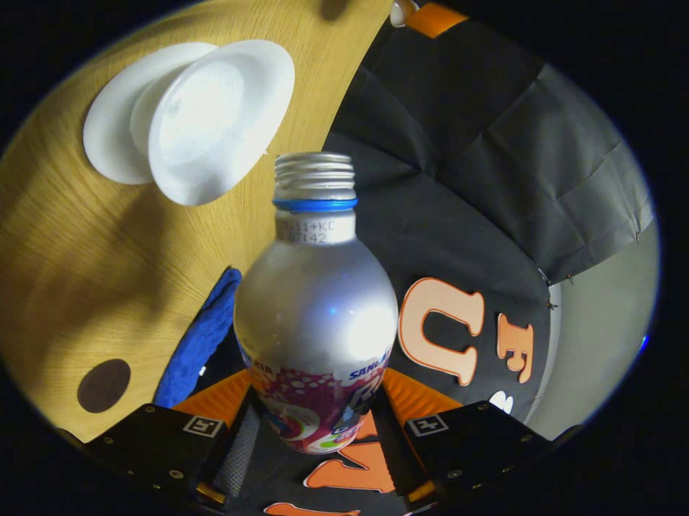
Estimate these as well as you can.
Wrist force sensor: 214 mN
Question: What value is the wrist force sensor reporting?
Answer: The wrist force sensor is reporting 214 mN.

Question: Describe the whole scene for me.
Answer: A gripper with orange fingers holds a metal bottle with a threaded neck in the middle of a round, wide-angle view. To the left is a wooden surface with two dishes and a piece of cloth on it. To the right is a dark covering with large orange letters, with a plain grey area beyond it.

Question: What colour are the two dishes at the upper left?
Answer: White

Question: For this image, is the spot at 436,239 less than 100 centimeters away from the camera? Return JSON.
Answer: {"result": true}

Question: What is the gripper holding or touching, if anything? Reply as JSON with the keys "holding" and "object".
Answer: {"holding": true, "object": "silver metal bottle with a colourful printed label"}

